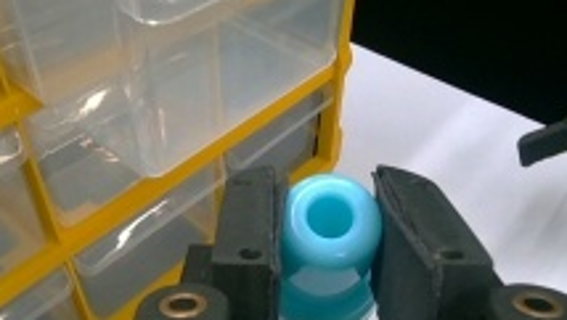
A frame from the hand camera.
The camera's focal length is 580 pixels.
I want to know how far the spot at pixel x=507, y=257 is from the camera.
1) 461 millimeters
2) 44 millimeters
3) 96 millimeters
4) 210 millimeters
1
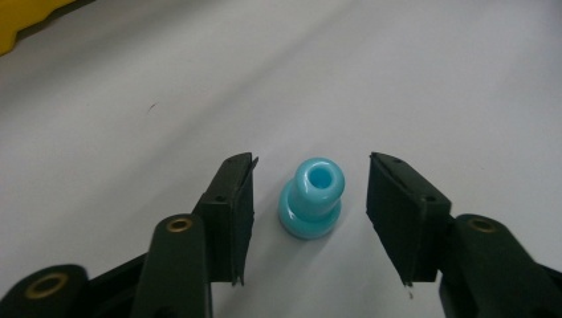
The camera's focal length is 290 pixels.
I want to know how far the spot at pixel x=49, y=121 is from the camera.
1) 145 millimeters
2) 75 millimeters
1
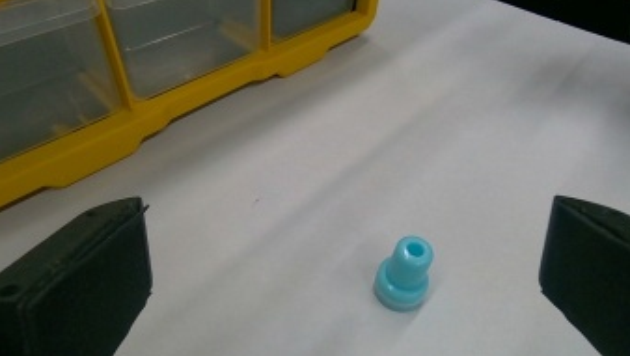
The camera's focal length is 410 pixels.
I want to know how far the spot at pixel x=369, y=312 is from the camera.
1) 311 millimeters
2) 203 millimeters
2
